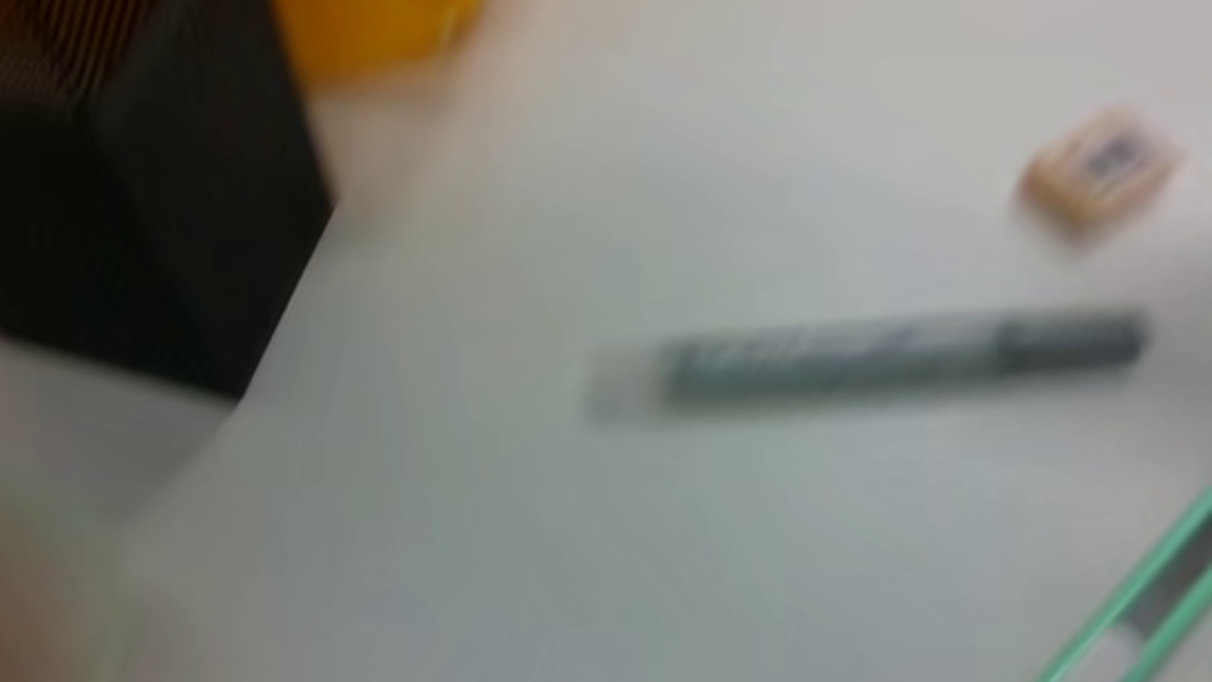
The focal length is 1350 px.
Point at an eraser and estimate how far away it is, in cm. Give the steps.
Position in the image: (1110, 166)
Edges: (1045, 208), (1157, 136)
Size in the image = sqrt((1157 - 1045)**2 + (208 - 136)**2) = 133 px
Real size ~ 3.3 cm
Depth = focal length * real size / size in the image = 1350 * 3.3 / 133 = 33.5 cm
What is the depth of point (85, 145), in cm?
25.5
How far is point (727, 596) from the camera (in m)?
0.308
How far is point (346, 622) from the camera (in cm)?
31.2
